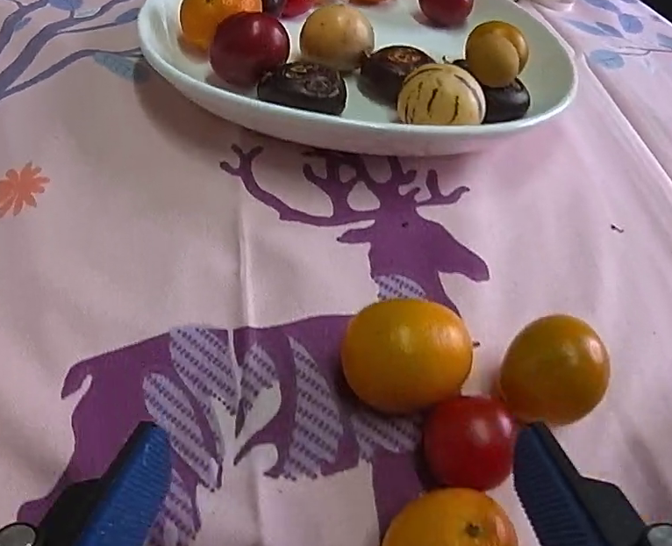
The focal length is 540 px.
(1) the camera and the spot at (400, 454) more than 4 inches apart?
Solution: yes
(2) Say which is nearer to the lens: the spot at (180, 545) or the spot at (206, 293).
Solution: spot at (180, 545)
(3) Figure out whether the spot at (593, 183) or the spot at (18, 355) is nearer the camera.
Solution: spot at (18, 355)
